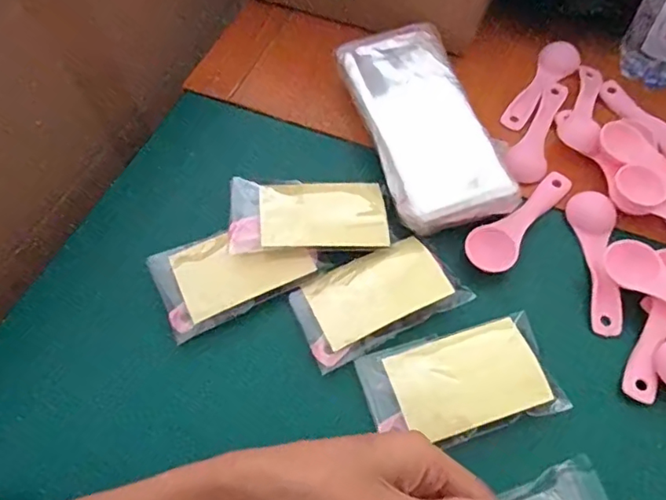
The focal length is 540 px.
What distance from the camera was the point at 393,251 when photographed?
39.4 centimetres

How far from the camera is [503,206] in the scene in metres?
0.39

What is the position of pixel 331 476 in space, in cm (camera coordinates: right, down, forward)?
(-0.1, 10.4, 25.1)

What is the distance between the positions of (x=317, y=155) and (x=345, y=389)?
0.659 ft

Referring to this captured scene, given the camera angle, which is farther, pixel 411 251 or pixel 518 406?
pixel 411 251

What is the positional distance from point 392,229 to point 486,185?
74 millimetres

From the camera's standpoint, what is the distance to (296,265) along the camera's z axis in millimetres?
384

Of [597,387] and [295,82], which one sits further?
[295,82]

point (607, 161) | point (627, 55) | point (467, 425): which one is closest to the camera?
point (467, 425)

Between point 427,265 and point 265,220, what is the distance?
11.8cm

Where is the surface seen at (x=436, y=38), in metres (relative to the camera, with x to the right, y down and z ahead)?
(0.088, -0.181, 0.465)

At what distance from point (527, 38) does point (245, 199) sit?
0.32 meters

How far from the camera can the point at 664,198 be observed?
39.3cm

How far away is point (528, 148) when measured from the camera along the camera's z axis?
0.45 m

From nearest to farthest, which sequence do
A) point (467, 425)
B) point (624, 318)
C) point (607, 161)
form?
1. point (467, 425)
2. point (624, 318)
3. point (607, 161)

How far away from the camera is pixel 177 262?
386 millimetres

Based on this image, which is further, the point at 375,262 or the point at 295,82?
the point at 295,82

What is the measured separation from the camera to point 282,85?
0.49 metres

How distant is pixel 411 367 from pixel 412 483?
0.336ft

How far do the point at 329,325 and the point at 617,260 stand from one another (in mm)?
203

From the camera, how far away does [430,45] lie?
0.46 m

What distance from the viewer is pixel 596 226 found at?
40.9cm

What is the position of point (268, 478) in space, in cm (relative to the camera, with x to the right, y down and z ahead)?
(-3.0, 10.5, 25.0)
